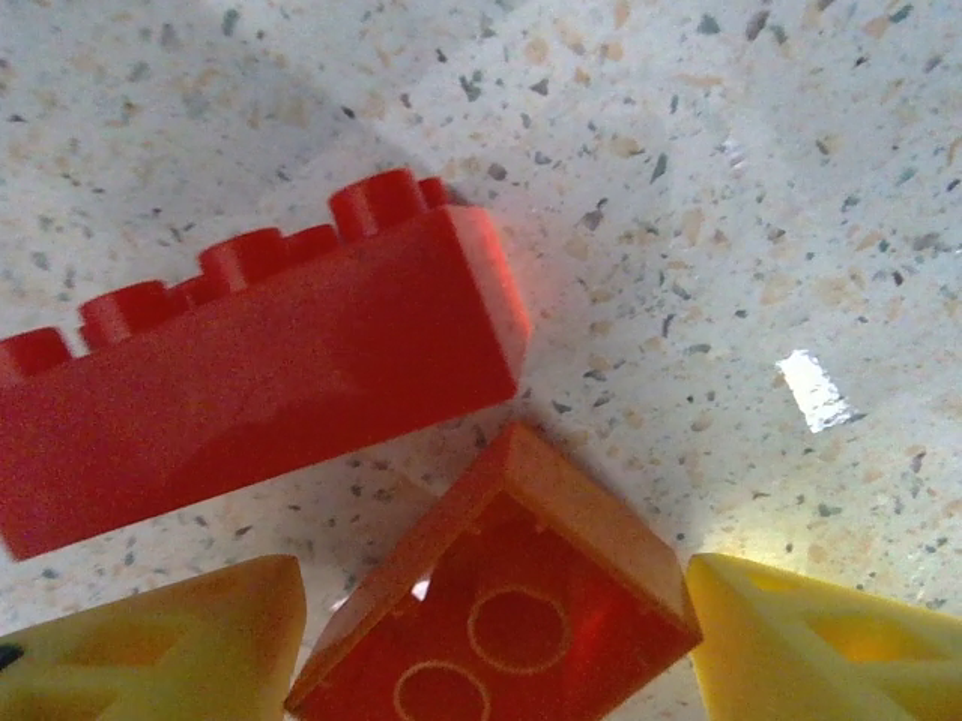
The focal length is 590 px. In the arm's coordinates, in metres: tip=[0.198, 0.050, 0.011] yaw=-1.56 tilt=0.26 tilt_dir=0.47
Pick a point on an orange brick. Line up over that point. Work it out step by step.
Orange brick: pixel (510, 600)
Spot straight below the gripper: (491, 584)
Offset right in the picture ≈ 0.004 m
Offset up in the picture ≈ 0.004 m
Picture right, in the arm's axes = (cos(yaw), sin(yaw)) = (cos(-1.56), sin(-1.56)) = (0.011, -1.000)
Picture up, in the arm's axes = (-sin(yaw), cos(yaw)) = (1.000, 0.011)
Move = offset right × picture right + offset up × picture up = 0.004 × (0.011, -1.000) + 0.004 × (1.000, 0.011) = (0.004, -0.004) m
Target = tip + move = (0.198, 0.050) + (0.004, -0.004) = (0.202, 0.046) m
Distance to move = √(0.004² + (-0.004)²) = 0.006 m
Lined up before moving (within 0.02 m)? 0.006 < 0.02, so yes
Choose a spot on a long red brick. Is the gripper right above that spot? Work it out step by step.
Long red brick: pixel (256, 391)
Spot straight below the gripper: (491, 584)
Offset right in the picture ≈ -0.022 m
Offset up in the picture ≈ 0.039 m
Picture right, in the arm's axes = (cos(yaw), sin(yaw)) = (cos(-1.56), sin(-1.56)) = (0.011, -1.000)
Picture up, in the arm's axes = (-sin(yaw), cos(yaw)) = (1.000, 0.011)
Move = offset right × picture right + offset up × picture up = -0.022 × (0.011, -1.000) + 0.039 × (1.000, 0.011) = (0.039, 0.022) m
Target = tip + move = (0.198, 0.050) + (0.039, 0.022) = (0.237, 0.072) m
Distance to move = √(0.039² + 0.022²) = 0.045 m
Lined up (within 0.02 m)? 0.045 ≥ 0.02, so no
